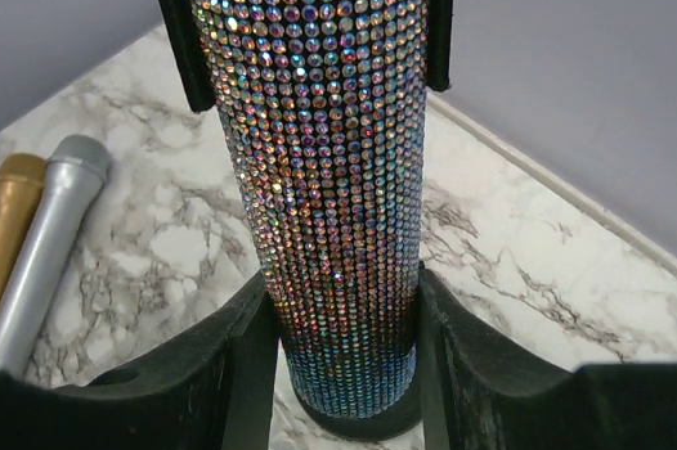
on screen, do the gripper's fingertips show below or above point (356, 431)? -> above
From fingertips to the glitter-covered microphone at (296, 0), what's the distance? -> 9.7cm
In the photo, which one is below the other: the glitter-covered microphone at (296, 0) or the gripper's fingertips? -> the gripper's fingertips
